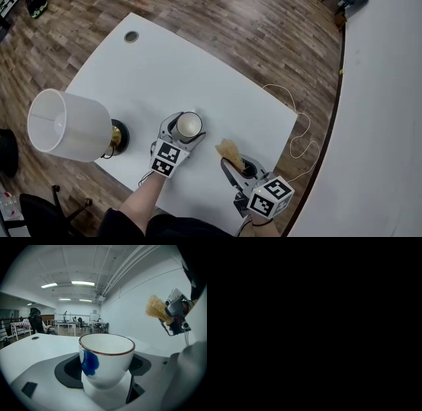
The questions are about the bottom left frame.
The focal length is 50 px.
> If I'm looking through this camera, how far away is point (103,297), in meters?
3.57 m
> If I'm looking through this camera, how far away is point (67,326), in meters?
4.54 m
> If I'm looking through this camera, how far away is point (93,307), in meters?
5.68 m
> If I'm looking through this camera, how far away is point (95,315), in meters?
5.63 m
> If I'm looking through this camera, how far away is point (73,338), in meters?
0.30 m
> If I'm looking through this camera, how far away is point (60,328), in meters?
3.43 m
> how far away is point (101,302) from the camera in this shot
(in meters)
5.38 m
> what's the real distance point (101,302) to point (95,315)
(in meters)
1.74 m
